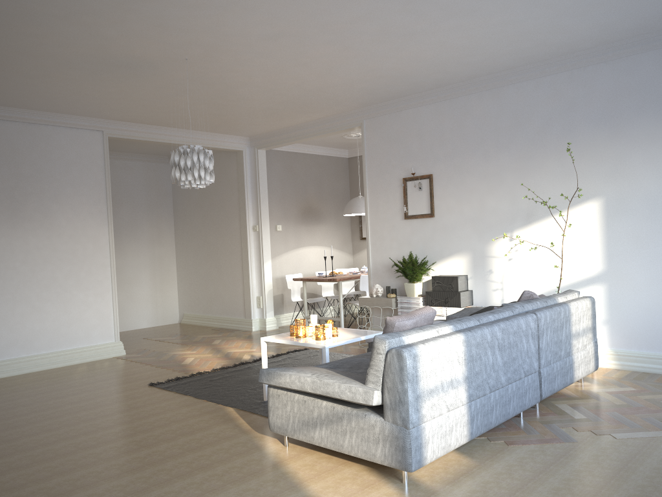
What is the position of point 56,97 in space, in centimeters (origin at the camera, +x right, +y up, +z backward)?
(-271, 158, -566)

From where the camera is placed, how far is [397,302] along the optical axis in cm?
639

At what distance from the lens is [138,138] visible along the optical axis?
7.09 metres

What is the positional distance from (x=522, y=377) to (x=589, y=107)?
2753 mm

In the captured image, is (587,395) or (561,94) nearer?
(587,395)

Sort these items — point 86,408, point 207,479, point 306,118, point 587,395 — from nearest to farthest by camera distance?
point 207,479 → point 587,395 → point 86,408 → point 306,118

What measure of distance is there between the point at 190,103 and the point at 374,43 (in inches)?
96.6

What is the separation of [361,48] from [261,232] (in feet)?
13.4

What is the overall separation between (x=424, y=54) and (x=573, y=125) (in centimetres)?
153

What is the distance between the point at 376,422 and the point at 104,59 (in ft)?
11.9

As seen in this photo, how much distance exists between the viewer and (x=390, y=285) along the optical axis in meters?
6.71

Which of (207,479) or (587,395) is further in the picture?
(587,395)

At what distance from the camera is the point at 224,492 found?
288 centimetres

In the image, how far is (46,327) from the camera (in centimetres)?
627

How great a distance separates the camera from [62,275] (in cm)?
640

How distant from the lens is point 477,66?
5.31m

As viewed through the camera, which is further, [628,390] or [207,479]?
[628,390]

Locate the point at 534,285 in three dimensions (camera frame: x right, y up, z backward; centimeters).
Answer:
(195, -27, -551)

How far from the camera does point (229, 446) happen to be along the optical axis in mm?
3539

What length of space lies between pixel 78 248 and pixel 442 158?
4200 mm

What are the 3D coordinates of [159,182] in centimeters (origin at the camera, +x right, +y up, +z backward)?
(-284, 123, -947)

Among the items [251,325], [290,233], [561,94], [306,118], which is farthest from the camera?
[290,233]

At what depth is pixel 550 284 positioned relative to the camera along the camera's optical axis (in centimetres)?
540
